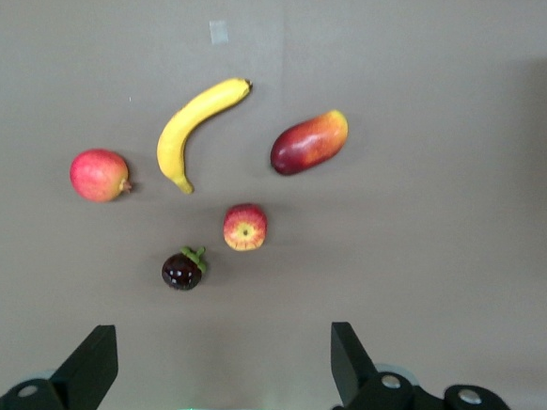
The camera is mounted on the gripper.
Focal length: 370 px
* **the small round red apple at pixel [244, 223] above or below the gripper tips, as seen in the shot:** above
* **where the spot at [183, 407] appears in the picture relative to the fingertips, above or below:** below
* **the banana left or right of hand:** left
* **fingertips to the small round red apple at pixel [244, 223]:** 35cm
